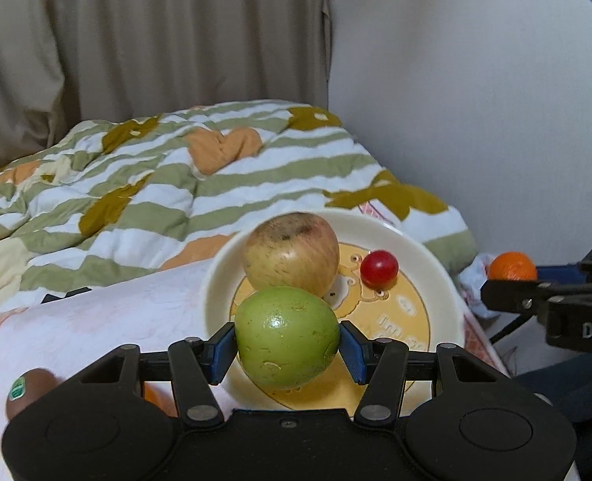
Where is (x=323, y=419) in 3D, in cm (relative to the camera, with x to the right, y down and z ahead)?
(0.7, 4.1, 5.9)

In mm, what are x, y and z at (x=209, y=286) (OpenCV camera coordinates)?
(-63, 33, 208)

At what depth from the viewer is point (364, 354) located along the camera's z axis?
0.351ft

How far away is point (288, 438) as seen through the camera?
0.170 ft

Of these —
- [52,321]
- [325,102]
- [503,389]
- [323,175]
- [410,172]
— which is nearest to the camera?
[503,389]

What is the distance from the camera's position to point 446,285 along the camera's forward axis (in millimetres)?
220

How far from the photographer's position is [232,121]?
94.4cm

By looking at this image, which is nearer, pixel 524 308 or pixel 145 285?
pixel 524 308

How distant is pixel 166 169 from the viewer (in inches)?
24.80

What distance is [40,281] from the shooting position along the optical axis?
1.420ft

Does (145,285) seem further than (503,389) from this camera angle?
Yes

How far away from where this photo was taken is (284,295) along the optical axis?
134 mm

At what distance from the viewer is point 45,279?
439 mm

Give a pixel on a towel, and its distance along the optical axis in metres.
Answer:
(93, 322), 0.210 metres

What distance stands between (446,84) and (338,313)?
0.713 meters

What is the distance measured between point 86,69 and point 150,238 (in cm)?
95.4

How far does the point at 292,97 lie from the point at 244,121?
1.712 feet

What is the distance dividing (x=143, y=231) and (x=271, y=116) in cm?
60.5
